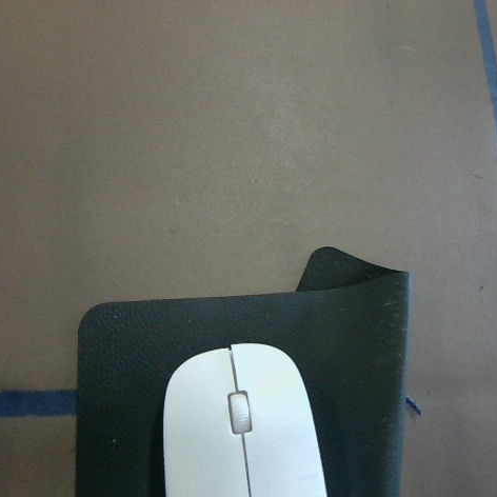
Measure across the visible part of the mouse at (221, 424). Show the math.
Actual size ≈ 5.7 cm
Edges: (163, 424), (313, 424)
Size in pixels = 313 - 163 = 150 px
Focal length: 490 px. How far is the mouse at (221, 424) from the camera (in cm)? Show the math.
Depth = focal length * actual size / size in pixels = 490 * 5.7 / 150 = 18.6 cm
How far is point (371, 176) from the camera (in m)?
0.27
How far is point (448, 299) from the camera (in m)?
0.26
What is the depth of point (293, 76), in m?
0.28
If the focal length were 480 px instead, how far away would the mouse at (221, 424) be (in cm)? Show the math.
Depth = focal length * actual size / size in pixels = 480 * 5.7 / 150 = 18.2 cm
